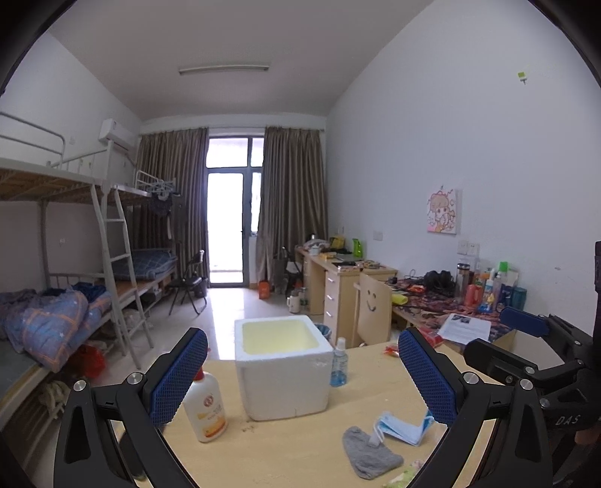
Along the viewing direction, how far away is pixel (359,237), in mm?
2698 millimetres
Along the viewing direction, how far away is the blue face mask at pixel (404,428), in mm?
329 millimetres
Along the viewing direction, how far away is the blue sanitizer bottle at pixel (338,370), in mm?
499 millimetres
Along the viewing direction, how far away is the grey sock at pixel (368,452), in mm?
289 millimetres
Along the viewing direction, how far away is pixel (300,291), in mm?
2964 millimetres
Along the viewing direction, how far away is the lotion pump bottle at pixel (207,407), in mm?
304 millimetres
